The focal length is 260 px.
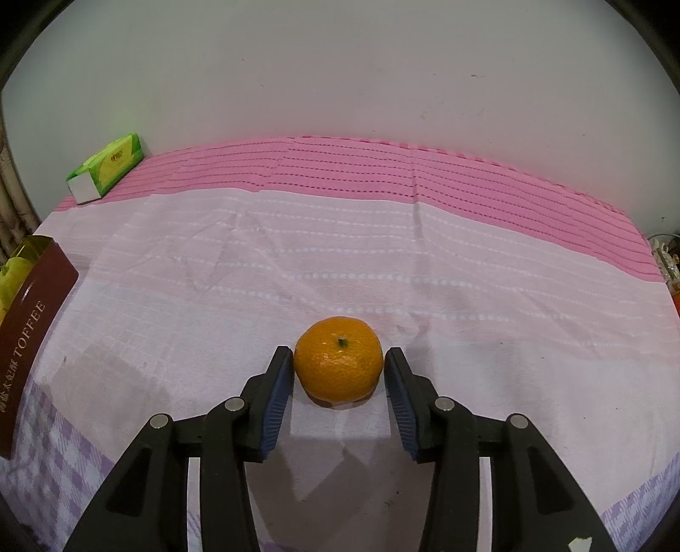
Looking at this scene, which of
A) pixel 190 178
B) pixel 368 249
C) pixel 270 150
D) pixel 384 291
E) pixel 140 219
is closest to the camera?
pixel 384 291

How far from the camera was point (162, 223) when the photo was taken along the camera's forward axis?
0.200 metres

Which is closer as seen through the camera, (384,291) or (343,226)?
(384,291)

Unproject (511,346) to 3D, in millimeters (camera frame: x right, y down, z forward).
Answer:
(95, 33, 119)

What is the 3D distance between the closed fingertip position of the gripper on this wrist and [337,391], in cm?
3.3

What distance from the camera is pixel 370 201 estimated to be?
21.2 centimetres

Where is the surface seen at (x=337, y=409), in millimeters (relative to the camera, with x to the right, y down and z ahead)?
(0, 55, 109)

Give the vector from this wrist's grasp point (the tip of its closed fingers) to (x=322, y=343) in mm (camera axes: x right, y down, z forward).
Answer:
(-7, -14, -27)

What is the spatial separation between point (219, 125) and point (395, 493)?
0.440 m

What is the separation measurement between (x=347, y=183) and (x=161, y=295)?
0.606 feet

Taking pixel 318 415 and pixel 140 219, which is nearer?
pixel 318 415

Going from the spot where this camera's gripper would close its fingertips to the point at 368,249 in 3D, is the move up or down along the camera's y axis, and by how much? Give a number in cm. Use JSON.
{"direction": "up", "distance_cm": 6.1}

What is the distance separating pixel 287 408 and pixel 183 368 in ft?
0.200

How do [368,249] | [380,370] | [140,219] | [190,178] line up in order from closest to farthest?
[380,370]
[368,249]
[140,219]
[190,178]

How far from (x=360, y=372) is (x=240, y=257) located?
0.382ft

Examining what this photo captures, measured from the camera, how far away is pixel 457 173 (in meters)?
0.254

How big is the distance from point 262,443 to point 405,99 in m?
0.350

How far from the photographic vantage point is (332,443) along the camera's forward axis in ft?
0.323

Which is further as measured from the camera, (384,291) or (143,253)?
(143,253)

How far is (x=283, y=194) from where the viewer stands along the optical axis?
0.723 feet

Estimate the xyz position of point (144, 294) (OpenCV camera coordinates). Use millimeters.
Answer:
(-136, 5, 149)

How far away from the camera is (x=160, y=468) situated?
0.044 metres

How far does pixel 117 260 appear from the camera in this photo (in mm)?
171

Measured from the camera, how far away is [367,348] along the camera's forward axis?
0.102 meters

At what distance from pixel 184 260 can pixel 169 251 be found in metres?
0.023

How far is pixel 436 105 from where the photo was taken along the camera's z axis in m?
0.250

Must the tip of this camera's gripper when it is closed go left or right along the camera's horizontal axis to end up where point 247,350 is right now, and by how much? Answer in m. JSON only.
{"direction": "left", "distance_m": 0.047}
